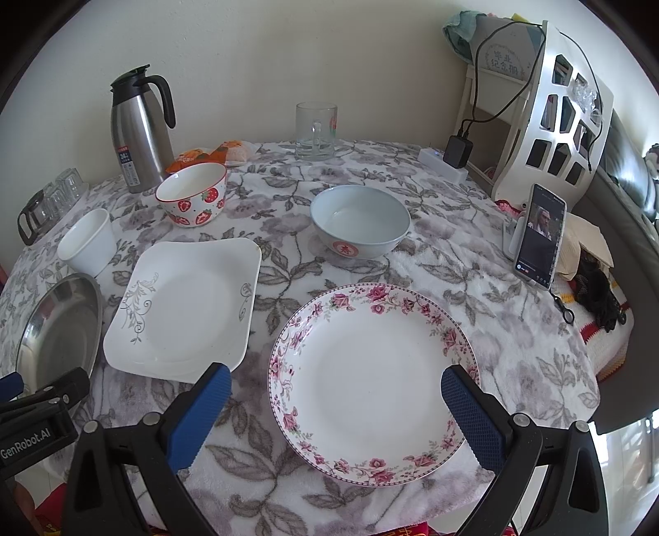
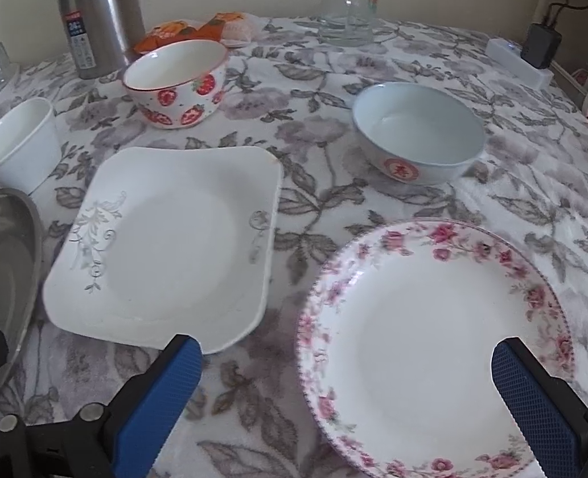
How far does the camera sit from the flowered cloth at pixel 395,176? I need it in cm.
25.0

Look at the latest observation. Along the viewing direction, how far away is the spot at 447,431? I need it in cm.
16.7

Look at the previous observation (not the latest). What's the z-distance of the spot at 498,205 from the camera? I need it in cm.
42.2

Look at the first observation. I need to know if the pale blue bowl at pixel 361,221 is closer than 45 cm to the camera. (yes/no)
yes

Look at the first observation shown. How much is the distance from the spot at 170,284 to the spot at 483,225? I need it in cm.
47.4

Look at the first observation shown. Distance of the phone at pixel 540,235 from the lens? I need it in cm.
28.1

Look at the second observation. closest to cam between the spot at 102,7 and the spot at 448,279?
spot at 448,279

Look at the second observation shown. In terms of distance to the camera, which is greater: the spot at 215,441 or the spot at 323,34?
spot at 323,34

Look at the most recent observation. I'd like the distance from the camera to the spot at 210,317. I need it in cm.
20.3

